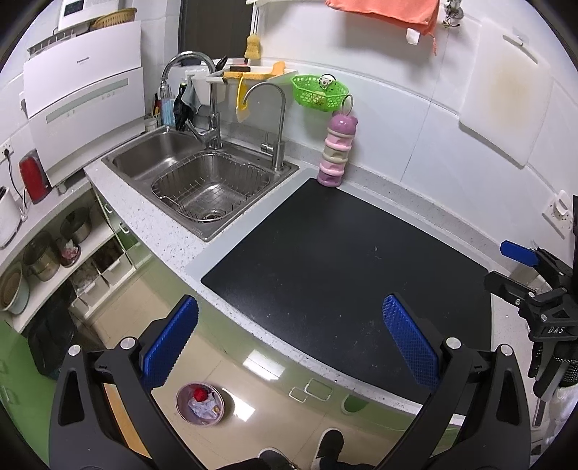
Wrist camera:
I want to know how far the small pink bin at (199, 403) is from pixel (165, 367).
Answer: 1.044 metres.
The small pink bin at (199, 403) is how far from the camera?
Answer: 0.735 metres.
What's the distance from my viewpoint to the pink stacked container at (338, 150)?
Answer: 0.555 metres.
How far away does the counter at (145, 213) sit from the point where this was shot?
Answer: 0.483 metres.
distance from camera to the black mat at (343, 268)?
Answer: 0.443 metres.
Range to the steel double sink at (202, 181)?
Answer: 0.769 metres.
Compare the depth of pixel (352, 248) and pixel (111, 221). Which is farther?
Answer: Pixel (111, 221).
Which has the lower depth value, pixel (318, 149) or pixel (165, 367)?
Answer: Pixel (165, 367).
